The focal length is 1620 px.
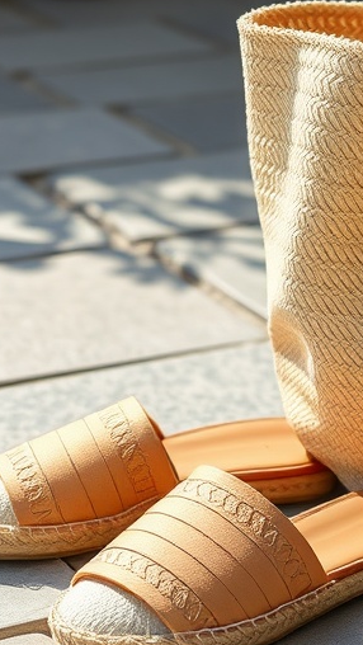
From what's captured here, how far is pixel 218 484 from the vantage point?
1882mm

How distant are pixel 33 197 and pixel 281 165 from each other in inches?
66.7

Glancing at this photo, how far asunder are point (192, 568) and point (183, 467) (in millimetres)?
342

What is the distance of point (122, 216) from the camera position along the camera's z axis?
3.54 metres

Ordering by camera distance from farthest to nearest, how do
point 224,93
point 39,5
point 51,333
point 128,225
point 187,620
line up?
1. point 39,5
2. point 224,93
3. point 128,225
4. point 51,333
5. point 187,620

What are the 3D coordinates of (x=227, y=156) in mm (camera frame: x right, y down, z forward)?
(116, -416, 4041)

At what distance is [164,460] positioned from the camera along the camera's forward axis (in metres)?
2.07

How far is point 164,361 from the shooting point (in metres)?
2.71

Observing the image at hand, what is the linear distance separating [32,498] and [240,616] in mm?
343

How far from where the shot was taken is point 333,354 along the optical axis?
2033 millimetres

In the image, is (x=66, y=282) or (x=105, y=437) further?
(x=66, y=282)

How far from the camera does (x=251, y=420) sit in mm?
2290

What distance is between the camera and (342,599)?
193 centimetres

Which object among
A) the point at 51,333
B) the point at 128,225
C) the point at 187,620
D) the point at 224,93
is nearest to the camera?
the point at 187,620

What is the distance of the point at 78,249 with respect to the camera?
334 cm

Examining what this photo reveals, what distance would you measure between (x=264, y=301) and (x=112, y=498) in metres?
1.02

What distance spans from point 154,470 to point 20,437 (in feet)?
1.34

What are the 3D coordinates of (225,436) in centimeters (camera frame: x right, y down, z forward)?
(6, 16, 224)

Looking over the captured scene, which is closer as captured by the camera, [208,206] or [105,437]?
[105,437]

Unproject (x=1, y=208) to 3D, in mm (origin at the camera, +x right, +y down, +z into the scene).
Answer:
(-399, -253, 3597)

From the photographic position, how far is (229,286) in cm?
309

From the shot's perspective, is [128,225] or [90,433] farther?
[128,225]

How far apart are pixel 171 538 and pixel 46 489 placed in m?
0.25
